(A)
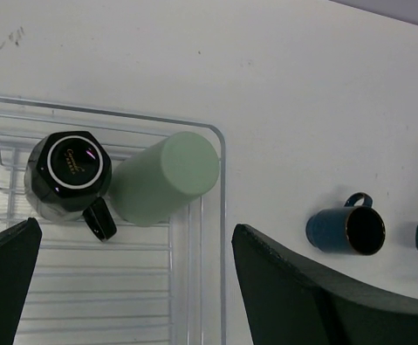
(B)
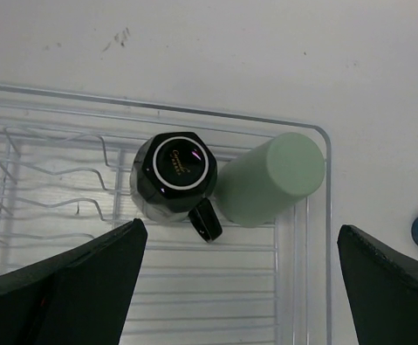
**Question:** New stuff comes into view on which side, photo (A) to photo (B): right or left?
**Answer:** left

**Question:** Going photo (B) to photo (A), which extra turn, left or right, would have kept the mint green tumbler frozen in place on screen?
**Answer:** left

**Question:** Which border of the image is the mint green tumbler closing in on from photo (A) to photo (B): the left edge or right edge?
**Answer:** right edge

